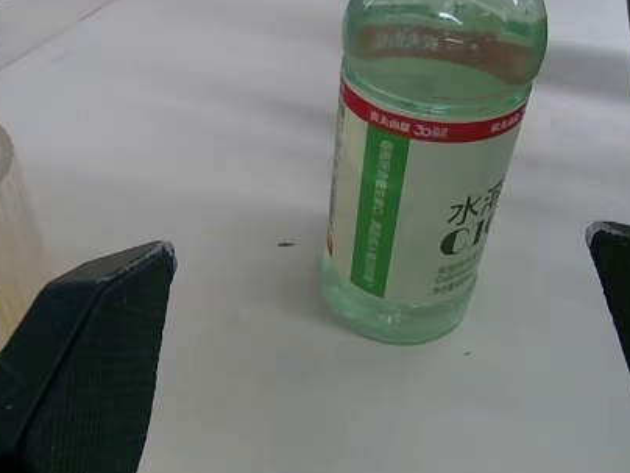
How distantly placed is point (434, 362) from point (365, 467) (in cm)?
5.0

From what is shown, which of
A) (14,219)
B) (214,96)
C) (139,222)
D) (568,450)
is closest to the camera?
(14,219)

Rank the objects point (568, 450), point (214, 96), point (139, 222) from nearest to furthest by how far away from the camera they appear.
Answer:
point (568, 450) < point (139, 222) < point (214, 96)

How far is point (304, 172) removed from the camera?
1.047 feet

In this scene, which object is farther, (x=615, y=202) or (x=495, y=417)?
(x=615, y=202)

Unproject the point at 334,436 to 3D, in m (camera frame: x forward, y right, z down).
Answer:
(0.212, 0.006, 0.067)

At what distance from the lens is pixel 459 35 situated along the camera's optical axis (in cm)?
17.0

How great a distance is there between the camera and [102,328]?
72 millimetres

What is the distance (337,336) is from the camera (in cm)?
24.3

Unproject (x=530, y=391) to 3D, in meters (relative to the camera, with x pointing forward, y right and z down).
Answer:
(0.228, 0.079, 0.056)

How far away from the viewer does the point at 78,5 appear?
18.09 inches

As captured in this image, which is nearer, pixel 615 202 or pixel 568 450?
pixel 568 450

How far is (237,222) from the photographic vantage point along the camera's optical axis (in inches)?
11.34

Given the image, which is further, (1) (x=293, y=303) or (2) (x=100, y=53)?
(2) (x=100, y=53)

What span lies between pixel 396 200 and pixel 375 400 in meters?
0.073

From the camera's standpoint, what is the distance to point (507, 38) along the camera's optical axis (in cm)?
16.9

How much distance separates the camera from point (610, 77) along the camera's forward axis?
42.3 centimetres

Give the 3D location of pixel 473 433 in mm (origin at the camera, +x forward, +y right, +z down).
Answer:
(215, 54, 67)

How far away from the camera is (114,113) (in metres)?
0.353

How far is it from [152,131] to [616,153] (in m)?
0.265

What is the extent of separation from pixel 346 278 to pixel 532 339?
0.080m

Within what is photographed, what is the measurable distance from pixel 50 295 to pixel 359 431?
0.159m

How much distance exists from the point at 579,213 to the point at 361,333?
0.140 metres
